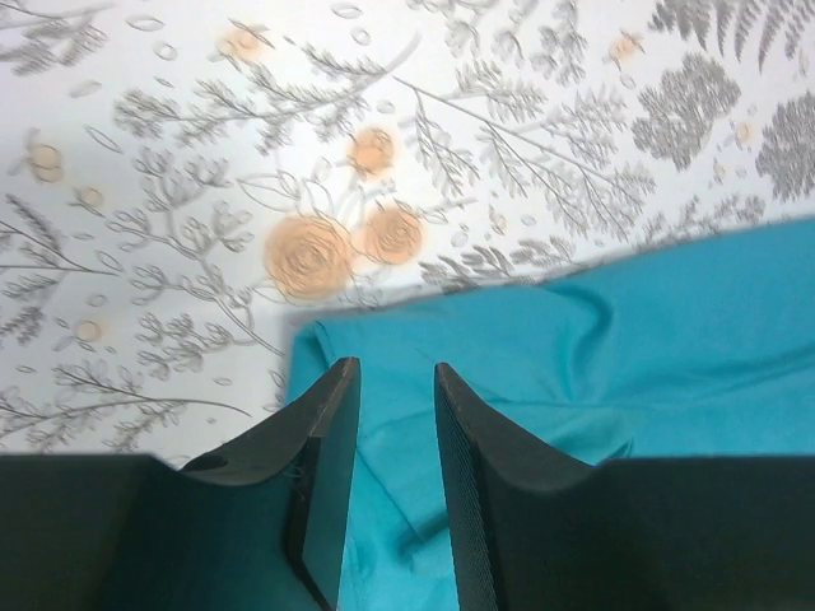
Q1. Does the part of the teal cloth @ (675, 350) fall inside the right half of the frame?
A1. yes

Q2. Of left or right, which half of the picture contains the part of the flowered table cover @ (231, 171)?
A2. left

